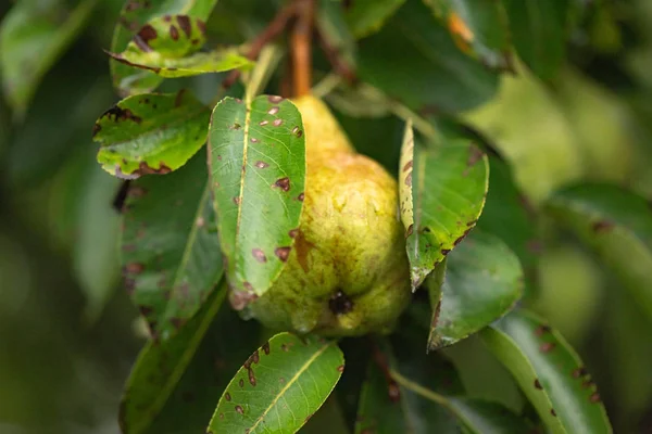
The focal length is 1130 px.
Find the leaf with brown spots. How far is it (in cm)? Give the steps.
Location: (256, 187)
Edge pixels: (243, 306), (256, 98)
Size in pixels = sqrt((256 - 243)**2 + (306 - 98)**2) = 208 px
Actual size ~ 7.1 cm
Depth = focal length * actual size / size in pixels = 1130 * 7.1 / 208 = 38.6 cm
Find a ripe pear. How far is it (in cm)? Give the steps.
Location: (339, 243)
Edge pixels: (326, 106), (339, 334)
Size in pixels = sqrt((339 - 326)**2 + (334 - 106)**2) = 228 px
Actual size ~ 8.4 cm
Depth = focal length * actual size / size in pixels = 1130 * 8.4 / 228 = 41.6 cm
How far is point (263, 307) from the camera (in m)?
0.418
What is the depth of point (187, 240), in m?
0.444
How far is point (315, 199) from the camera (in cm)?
41.3
